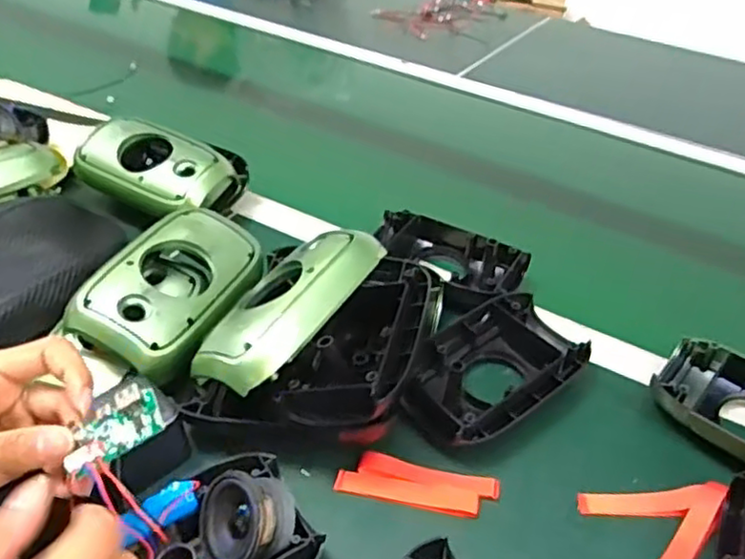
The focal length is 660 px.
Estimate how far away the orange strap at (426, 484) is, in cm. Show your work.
Endpoints: (350, 471), (495, 500)
Real size ≈ 10.5 cm
Size in the image = √((495 - 350)² + (500 - 471)²) = 148 px
Depth = focal length × real size / size in the image = 660 × 10.5 / 148 = 46.8 cm
